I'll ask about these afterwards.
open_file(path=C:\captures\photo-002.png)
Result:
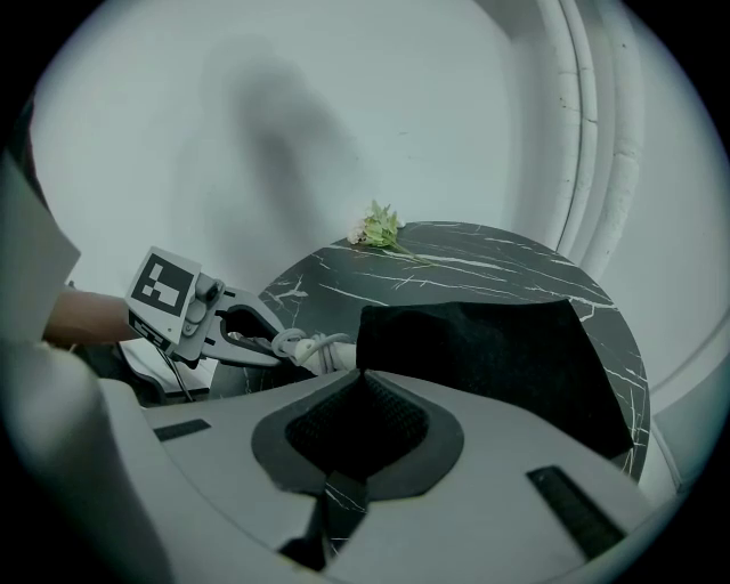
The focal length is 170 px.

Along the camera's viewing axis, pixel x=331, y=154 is 40.3 centimeters out.
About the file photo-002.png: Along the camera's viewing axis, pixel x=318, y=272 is 41.6 centimeters out.
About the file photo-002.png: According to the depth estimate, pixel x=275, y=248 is 49.5 centimeters from the camera.
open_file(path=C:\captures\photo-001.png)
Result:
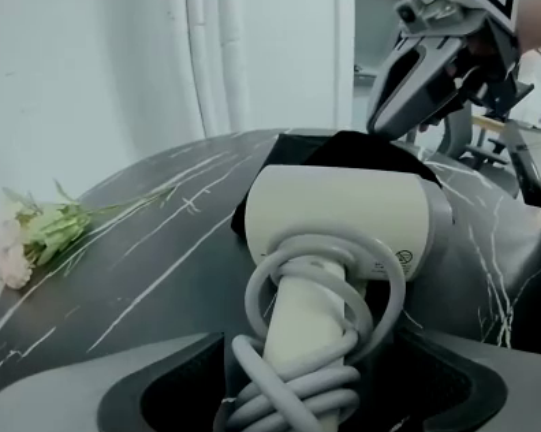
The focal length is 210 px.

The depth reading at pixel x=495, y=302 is 8.8 centimeters.
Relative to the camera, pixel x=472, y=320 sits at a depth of 8.5 centimeters.
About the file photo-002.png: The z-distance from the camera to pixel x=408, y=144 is 42.6 centimeters.
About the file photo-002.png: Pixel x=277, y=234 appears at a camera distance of 47.7 centimeters.
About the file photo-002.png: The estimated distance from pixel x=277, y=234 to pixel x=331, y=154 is 28.0 centimeters.
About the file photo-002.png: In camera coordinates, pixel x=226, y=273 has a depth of 47.8 centimeters.
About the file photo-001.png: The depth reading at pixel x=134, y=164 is 48.4 centimeters.
